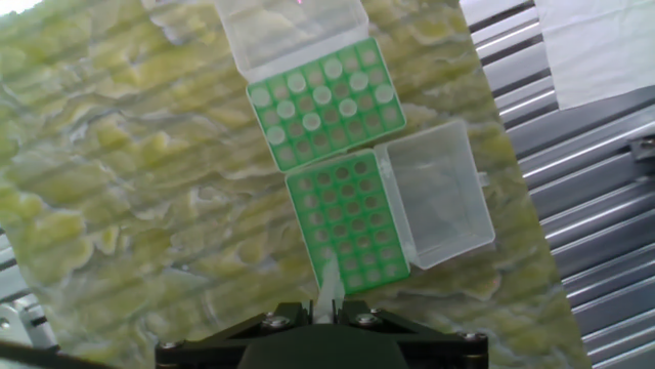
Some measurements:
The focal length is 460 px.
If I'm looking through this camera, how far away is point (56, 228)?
558 millimetres
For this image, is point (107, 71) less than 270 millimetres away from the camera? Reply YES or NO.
NO
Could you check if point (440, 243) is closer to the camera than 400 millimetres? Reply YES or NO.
NO
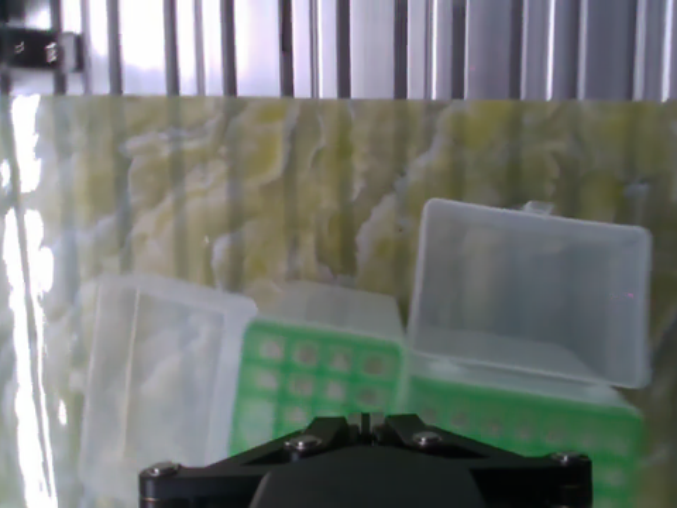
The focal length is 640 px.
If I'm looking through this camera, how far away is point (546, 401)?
329 millimetres
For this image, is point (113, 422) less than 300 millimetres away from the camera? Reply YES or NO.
NO
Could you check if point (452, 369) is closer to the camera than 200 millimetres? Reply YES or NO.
NO
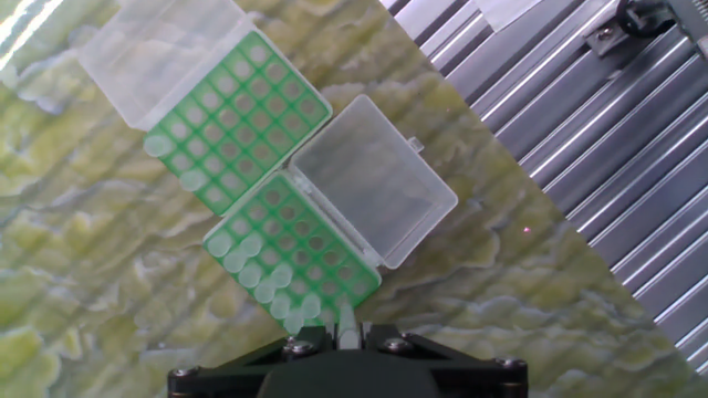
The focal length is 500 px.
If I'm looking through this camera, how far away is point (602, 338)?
553 millimetres
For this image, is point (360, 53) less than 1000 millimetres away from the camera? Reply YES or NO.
YES
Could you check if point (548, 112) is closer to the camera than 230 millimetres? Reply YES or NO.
NO
